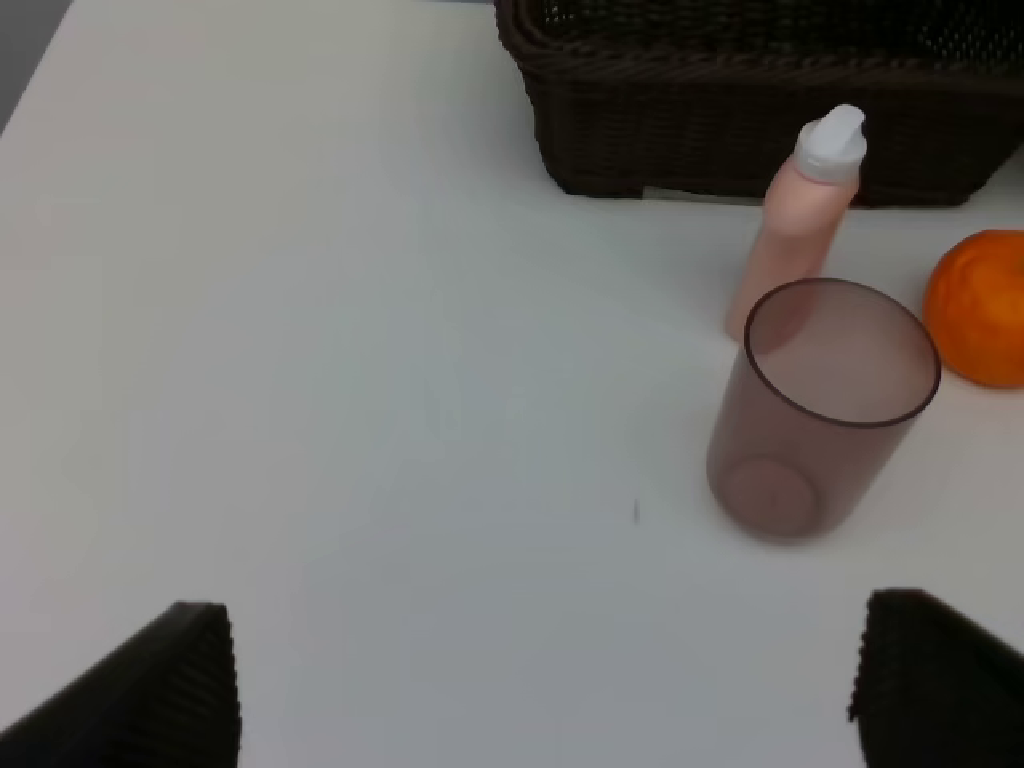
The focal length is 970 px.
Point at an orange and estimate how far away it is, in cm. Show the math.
Pixel: (980, 306)
Opposite edges: (972, 236), (972, 381)
Size in pixels = 381 - 236 = 145 px
Real size ≈ 6.8 cm
Depth = focal length · real size / size in pixels = 970 · 6.8 / 145 = 45.5 cm
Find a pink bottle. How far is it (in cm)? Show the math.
Pixel: (799, 224)
Opposite edges: (762, 208), (832, 240)
Size in pixels = √((832 - 762)² + (240 - 208)²) = 77 px
Real size ≈ 3.3 cm
Depth = focal length · real size / size in pixels = 970 · 3.3 / 77 = 41.6 cm
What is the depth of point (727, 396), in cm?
38.1
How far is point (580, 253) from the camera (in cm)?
50.3
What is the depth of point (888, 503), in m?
0.425
